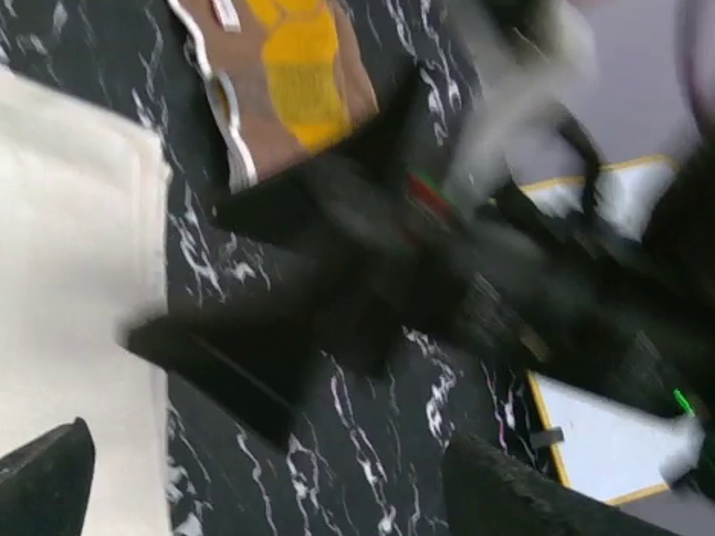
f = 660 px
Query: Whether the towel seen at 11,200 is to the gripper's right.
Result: no
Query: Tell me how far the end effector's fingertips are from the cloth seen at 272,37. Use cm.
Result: 44.4 cm
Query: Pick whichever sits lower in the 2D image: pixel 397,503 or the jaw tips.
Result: pixel 397,503
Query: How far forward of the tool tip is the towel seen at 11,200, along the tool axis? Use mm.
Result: 214 mm
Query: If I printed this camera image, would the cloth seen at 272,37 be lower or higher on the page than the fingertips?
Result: higher
